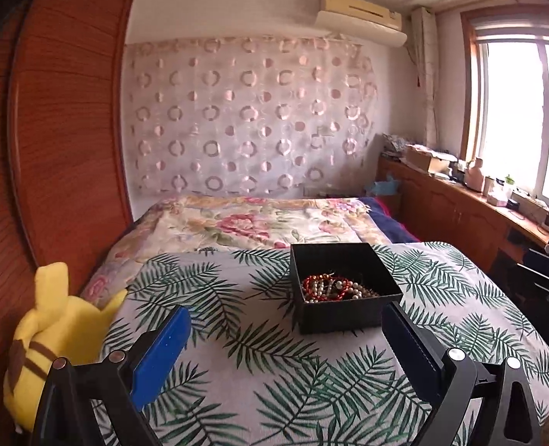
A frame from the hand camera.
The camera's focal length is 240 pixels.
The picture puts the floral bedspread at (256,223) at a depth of 1.26 m.
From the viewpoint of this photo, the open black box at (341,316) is 0.26 m away.
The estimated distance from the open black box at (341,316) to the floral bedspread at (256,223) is 1.02 m.
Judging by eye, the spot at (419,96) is 1.77 m from the camera.
